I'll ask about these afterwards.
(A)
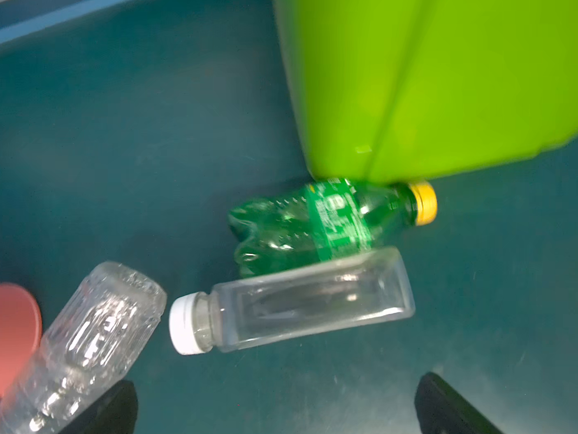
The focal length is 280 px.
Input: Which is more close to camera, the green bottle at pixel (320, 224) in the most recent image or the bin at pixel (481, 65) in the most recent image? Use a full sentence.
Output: Measured from the camera, the closer of the green bottle at pixel (320, 224) in the most recent image and the bin at pixel (481, 65) in the most recent image is the bin.
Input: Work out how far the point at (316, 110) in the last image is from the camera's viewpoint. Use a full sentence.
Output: The range from the camera to the point at (316, 110) in the last image is 16.4 cm.
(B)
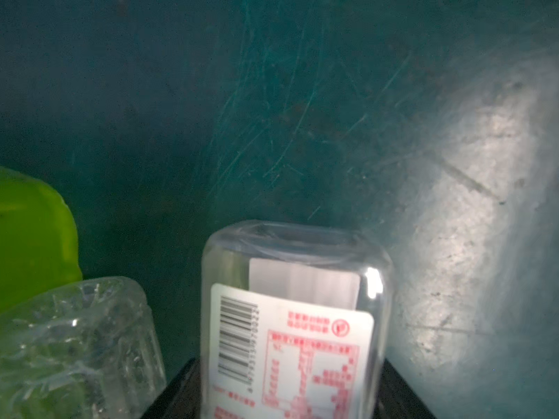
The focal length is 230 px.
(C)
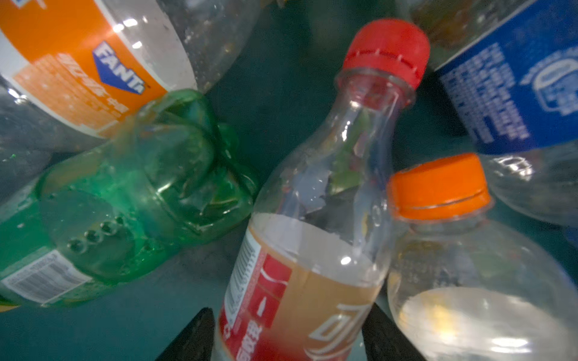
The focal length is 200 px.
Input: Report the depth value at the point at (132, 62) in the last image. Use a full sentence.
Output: The photo places the point at (132, 62) in the last image at a depth of 7.3 cm.
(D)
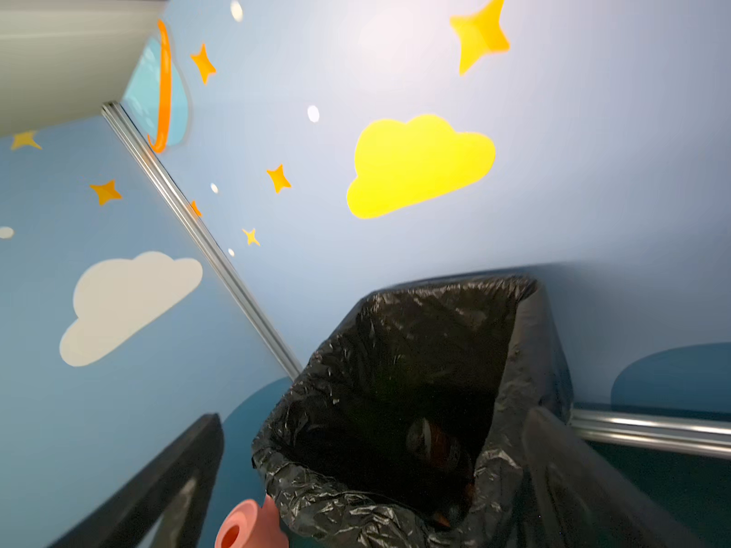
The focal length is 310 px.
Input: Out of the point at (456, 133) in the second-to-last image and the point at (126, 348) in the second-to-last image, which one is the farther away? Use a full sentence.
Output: Measured from the camera, the farther of the point at (456, 133) in the second-to-last image and the point at (126, 348) in the second-to-last image is the point at (126, 348) in the second-to-last image.
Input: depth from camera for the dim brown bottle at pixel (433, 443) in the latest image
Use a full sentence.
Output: The dim brown bottle at pixel (433, 443) in the latest image has a depth from the camera of 55.0 cm.
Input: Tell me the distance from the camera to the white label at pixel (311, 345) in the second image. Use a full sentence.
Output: The estimated depth of the white label at pixel (311, 345) in the second image from the camera is 6.7 cm.
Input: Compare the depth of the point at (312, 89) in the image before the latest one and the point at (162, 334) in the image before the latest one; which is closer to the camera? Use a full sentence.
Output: Between the point at (312, 89) in the image before the latest one and the point at (162, 334) in the image before the latest one, the one closer to the camera is the point at (312, 89) in the image before the latest one.
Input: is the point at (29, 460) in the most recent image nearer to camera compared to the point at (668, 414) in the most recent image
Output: no
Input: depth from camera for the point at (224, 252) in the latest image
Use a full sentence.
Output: Measured from the camera, the point at (224, 252) in the latest image is 80.5 cm away.
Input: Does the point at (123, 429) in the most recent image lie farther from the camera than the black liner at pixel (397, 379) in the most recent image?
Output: yes
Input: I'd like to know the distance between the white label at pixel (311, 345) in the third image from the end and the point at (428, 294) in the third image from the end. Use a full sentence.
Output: The real-world distance between the white label at pixel (311, 345) in the third image from the end and the point at (428, 294) in the third image from the end is approximately 7.0 cm.
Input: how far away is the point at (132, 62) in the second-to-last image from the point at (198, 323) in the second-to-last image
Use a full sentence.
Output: Going straight from the point at (198, 323) in the second-to-last image to the point at (132, 62) in the second-to-last image covers 9.5 cm.
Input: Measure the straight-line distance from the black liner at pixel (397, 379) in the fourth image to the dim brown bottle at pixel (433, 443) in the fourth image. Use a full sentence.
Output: The real-world distance between the black liner at pixel (397, 379) in the fourth image and the dim brown bottle at pixel (433, 443) in the fourth image is approximately 11.8 cm.
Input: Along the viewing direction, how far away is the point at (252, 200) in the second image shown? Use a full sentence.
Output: The range from the camera to the point at (252, 200) in the second image shown is 11.6 cm.
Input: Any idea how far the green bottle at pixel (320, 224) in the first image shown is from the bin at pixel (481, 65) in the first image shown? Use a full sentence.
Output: The estimated distance from the bin at pixel (481, 65) in the first image shown to the green bottle at pixel (320, 224) in the first image shown is 11.5 cm.
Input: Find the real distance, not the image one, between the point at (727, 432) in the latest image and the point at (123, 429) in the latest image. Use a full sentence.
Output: The real-world distance between the point at (727, 432) in the latest image and the point at (123, 429) in the latest image is approximately 100.0 cm.
